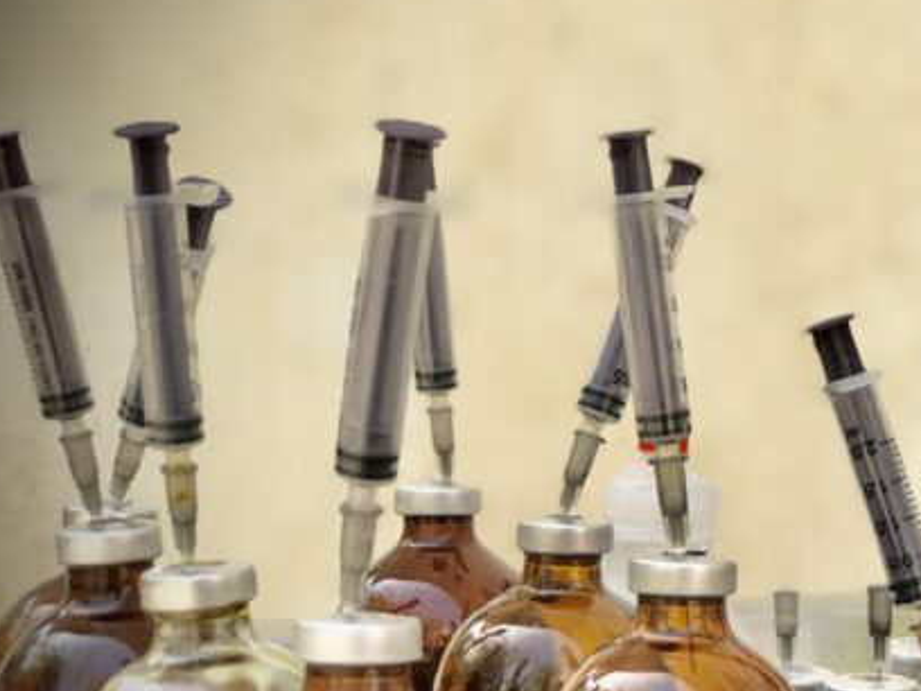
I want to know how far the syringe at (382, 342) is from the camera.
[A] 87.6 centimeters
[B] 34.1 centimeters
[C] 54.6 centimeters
C

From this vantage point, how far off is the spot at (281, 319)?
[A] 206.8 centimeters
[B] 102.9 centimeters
B

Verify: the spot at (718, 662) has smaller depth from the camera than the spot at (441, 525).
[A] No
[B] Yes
B

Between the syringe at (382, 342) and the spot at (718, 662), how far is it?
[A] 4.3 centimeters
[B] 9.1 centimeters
B

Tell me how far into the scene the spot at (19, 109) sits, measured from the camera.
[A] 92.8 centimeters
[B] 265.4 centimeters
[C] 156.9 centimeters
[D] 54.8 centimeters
A

